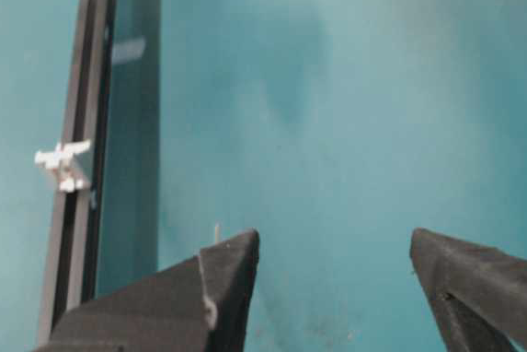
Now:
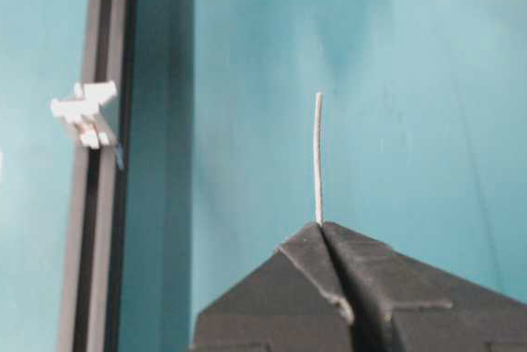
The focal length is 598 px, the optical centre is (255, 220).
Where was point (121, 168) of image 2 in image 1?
[94, 207]
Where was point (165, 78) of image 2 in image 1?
[135, 140]
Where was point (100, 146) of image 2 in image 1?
[75, 189]
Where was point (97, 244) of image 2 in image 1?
[71, 270]
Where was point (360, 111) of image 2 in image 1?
[301, 159]
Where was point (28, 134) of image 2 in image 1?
[16, 190]
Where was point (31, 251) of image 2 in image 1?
[16, 288]
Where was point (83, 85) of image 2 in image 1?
[63, 144]
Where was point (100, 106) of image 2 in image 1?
[76, 155]
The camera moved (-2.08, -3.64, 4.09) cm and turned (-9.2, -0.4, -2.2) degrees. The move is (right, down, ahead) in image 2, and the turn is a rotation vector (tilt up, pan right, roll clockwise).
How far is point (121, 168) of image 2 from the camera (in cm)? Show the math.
Same point in image 1: (94, 207)
Lens distortion: small
Corrected for the turn = (94, 207) rotated by (9.2, 0.4, 2.2) degrees = (98, 104)
Disparity in y = 104 - 168 = -64 px
Pixels from centre = 104 - 220 = -116 px
Depth = (focal length * move down - pixels from centre * move ahead) / disparity = (598 * (-3.64) - (-116) * 4.09) / (-64) = (-2176.72 - (-474.44)) / (-64) = -1702.28 / (-64) = 26.6 cm
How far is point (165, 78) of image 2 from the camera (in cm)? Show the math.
Same point in image 1: (135, 140)
Lens distortion: small
Corrected for the turn = (135, 140) rotated by (9.2, 0.4, 2.2) degrees = (140, 35)
Disparity in y = 35 - 78 = -43 px
Pixels from centre = 35 - 220 = -185 px
Depth = (focal length * move down - pixels from centre * move ahead) / disparity = (598 * (-3.64) - (-185) * 4.09) / (-43) = (-2176.72 - (-756.65)) / (-43) = -1420.07 / (-43) = 33.0 cm
